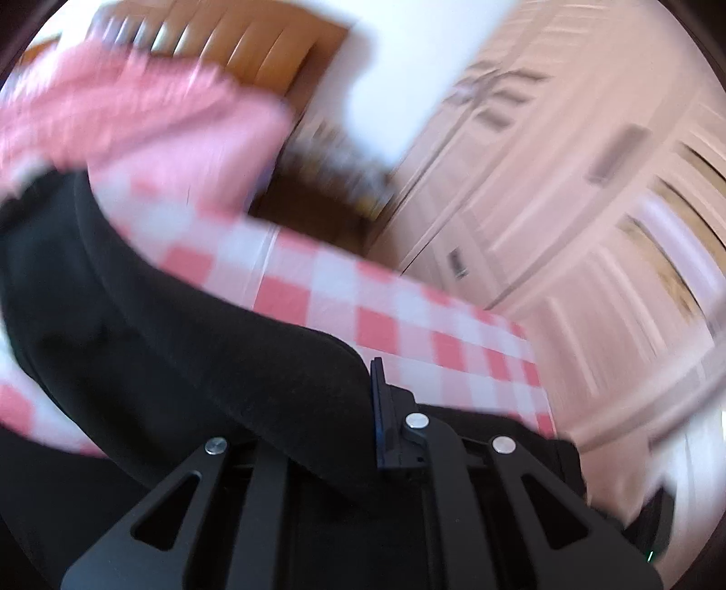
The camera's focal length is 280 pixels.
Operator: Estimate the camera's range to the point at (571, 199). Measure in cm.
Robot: 48 cm
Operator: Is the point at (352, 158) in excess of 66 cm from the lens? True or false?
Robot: true
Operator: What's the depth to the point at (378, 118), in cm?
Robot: 130 cm
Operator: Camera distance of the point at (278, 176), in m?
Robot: 1.15 m
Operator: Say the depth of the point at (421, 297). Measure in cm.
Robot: 42 cm
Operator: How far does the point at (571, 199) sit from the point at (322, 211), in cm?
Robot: 108 cm
